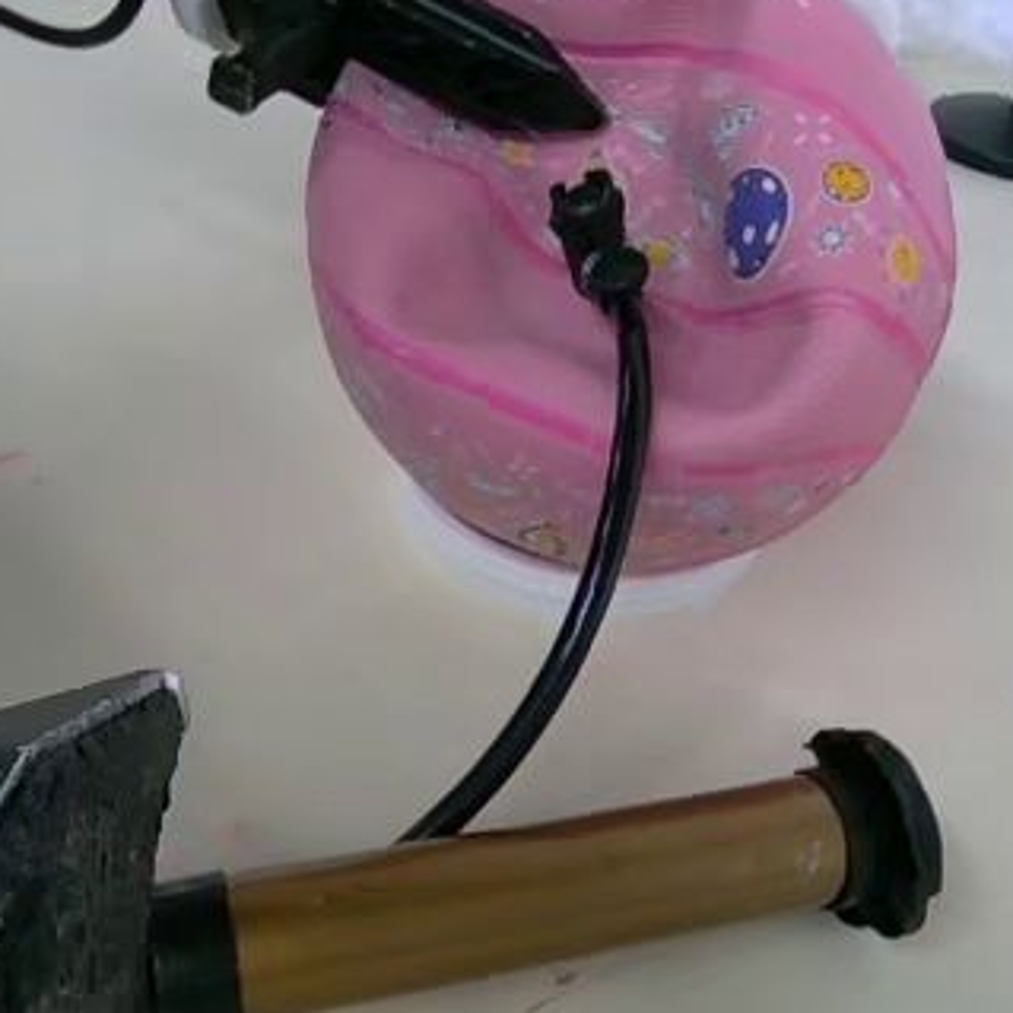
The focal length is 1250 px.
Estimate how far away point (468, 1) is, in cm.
32.7
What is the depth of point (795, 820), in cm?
27.8
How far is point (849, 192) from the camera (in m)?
0.29
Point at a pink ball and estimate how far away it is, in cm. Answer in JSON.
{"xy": [766, 144], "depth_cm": 30.3}
